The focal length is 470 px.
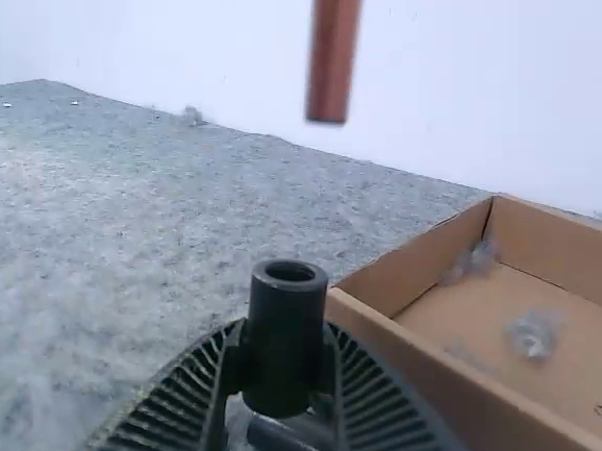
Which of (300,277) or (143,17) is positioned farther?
(143,17)

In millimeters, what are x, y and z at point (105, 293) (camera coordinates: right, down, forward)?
(-92, 32, 222)

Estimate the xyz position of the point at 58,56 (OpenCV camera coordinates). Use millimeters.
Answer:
(-258, -180, 503)

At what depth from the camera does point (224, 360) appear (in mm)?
107

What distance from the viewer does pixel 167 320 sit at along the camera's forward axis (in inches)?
8.09

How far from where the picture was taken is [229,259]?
0.813ft

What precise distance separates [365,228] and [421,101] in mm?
123

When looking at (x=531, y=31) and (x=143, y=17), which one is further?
(x=143, y=17)

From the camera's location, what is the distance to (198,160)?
0.361m

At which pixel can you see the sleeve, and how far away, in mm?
[283, 332], 108 mm

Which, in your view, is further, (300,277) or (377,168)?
(377,168)

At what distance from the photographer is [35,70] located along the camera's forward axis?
0.536m

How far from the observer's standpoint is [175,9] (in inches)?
15.85

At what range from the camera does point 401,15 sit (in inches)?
12.94

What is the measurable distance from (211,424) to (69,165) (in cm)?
31.3

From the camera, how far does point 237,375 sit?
0.113 m

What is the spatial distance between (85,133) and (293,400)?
0.362m

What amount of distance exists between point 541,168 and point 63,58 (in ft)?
1.555
